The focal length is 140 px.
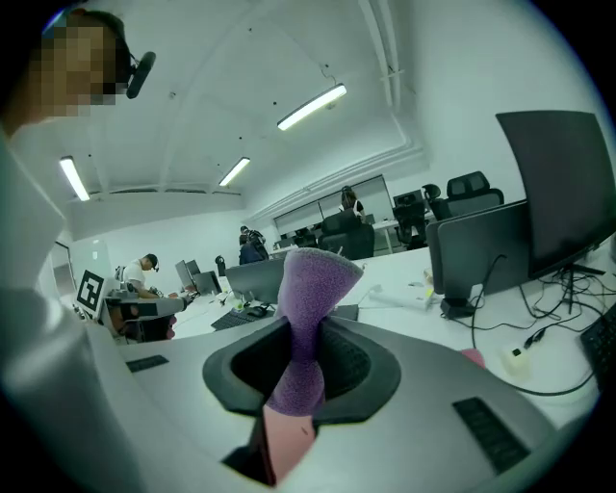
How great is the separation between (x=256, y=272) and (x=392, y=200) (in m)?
3.153

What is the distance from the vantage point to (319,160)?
10.294ft

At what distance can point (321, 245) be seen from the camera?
4.489 ft

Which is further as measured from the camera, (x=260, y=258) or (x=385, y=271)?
(x=260, y=258)

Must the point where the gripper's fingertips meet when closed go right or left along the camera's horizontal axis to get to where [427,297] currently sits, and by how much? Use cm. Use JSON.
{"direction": "right", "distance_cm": 39.1}

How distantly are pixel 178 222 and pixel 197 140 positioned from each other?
2.210 m

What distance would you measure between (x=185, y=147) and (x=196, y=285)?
276.1 centimetres

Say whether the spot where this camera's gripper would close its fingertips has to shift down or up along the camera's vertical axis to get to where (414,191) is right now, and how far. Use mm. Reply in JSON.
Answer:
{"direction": "up", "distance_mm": 1086}

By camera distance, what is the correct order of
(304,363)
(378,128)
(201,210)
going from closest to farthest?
(304,363), (378,128), (201,210)

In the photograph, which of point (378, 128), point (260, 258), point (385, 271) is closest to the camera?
point (385, 271)

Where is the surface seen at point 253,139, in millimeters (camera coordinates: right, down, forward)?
(-1133, -2302, 2682)

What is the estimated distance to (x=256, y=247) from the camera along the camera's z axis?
6.691 ft

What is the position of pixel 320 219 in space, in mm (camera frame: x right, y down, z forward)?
(403, -705, 3996)

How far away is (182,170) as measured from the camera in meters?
2.747

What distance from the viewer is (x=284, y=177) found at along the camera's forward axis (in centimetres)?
378.3

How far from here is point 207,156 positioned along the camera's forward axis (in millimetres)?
2686

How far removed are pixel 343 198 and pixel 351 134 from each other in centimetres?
163.1

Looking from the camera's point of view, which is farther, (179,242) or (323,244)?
(179,242)

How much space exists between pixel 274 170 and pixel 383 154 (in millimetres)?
2881

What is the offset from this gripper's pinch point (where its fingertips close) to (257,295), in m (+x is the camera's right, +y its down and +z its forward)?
(-0.280, 0.251, 0.715)

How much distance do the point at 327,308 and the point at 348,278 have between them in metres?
0.026

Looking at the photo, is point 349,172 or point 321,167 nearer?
point 349,172

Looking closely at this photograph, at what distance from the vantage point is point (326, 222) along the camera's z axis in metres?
1.291

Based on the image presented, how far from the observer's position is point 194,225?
3490 mm

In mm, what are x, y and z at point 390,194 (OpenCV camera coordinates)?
(1817, -1080, 2777)

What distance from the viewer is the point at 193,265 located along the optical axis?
78.54 inches

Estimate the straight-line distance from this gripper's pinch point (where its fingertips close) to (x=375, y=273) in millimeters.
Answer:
757
